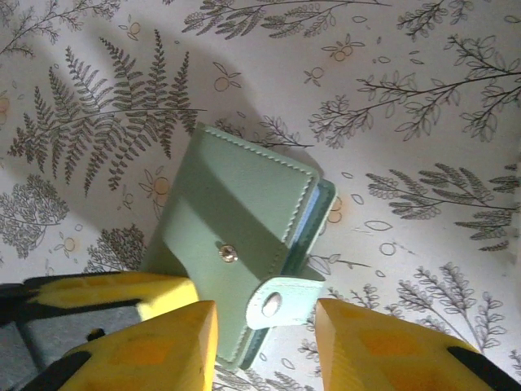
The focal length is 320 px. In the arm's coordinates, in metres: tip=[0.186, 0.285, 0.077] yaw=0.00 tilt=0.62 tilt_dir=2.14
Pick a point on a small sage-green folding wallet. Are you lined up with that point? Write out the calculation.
Small sage-green folding wallet: pixel (247, 208)
Where the gripper would land if lowered vertically: (302, 287)
Gap right in the image ~ -0.026 m
Gap up in the image ~ 0.033 m
Image right, in the arm's axes = (cos(yaw), sin(yaw)) = (cos(0.00), sin(0.00)) = (1.000, 0.000)
Image up, in the arm's axes = (-sin(yaw), cos(yaw)) = (0.000, 1.000)
Move = gap right * image right + gap up * image up = -0.026 * (1.000, 0.000) + 0.033 * (0.000, 1.000) = (-0.026, 0.033) m
New position = tip + move = (0.186, 0.285) + (-0.026, 0.033) = (0.160, 0.318) m
Length of the move = sqrt((-0.026)**2 + 0.033**2) = 0.042 m
Lined up (within 0.02 m)? 0.042 >= 0.02, so no
